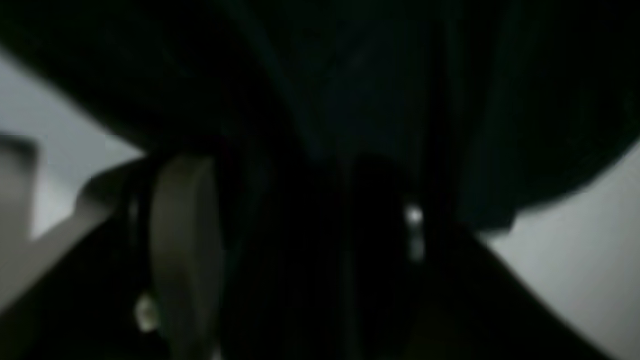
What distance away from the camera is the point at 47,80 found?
0.095 meters

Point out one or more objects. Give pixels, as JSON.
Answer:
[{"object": "black T-shirt", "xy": [331, 40]}]

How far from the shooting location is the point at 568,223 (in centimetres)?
23.5

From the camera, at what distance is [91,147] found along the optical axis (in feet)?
0.328

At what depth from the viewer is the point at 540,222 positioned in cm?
20.8

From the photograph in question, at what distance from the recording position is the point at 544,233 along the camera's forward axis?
22.0 cm

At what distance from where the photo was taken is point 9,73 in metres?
0.092
